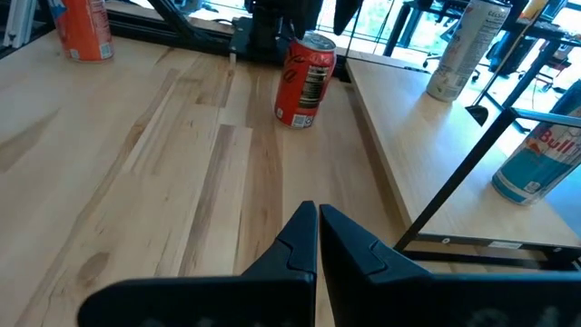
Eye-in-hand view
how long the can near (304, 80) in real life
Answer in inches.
Roughly 5.0 inches at its longest.
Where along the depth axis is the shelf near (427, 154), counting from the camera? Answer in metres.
The depth is 0.376 metres.
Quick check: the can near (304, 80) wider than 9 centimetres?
No.
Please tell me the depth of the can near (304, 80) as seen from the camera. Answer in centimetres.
37.6 centimetres from the camera.
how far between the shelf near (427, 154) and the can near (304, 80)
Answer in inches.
I'd say 7.2 inches.
